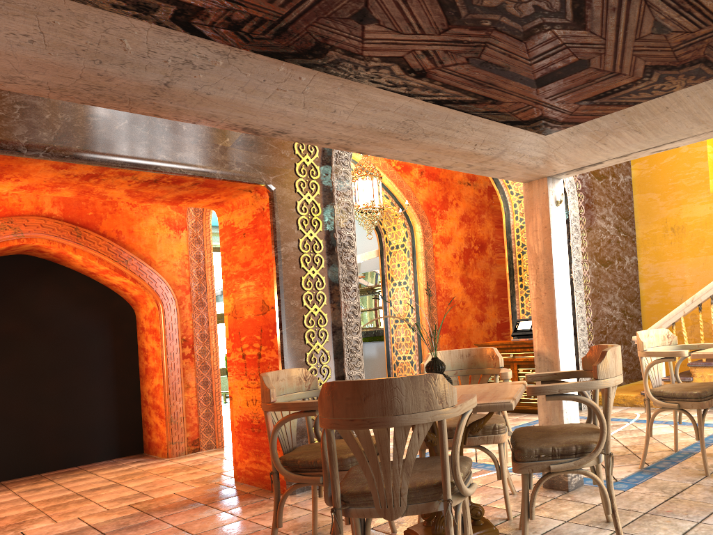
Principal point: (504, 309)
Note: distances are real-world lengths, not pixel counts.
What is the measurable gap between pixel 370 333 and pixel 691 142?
9527 millimetres

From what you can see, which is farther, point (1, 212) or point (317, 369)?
point (1, 212)

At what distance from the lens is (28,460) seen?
275 inches

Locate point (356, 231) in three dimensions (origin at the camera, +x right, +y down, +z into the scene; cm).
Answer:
(-311, -169, 1280)

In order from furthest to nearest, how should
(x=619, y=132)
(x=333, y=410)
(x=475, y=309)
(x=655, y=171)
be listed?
(x=475, y=309) > (x=655, y=171) > (x=619, y=132) > (x=333, y=410)

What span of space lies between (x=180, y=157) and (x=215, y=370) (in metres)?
3.90

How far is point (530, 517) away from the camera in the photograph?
3261mm

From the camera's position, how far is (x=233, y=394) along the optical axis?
19.2 feet

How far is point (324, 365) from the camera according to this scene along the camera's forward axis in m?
5.46

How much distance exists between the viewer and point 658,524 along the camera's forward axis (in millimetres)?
3752

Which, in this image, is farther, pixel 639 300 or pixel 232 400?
pixel 639 300

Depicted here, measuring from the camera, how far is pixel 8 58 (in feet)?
6.96

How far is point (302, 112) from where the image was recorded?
9.50 ft

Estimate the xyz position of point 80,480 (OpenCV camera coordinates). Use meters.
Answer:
(-4.58, 1.87, 6.52)

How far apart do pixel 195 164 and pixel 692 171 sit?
7.15 meters

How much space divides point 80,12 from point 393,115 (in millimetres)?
1424

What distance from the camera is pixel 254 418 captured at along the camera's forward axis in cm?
556

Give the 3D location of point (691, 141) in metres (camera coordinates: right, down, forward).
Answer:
(1.27, -1.13, 3.98)

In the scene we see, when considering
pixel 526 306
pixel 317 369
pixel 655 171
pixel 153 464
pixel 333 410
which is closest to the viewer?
pixel 333 410

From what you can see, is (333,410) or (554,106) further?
(554,106)

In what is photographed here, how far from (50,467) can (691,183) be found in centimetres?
945

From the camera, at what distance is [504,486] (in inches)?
162

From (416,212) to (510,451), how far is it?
5630 mm
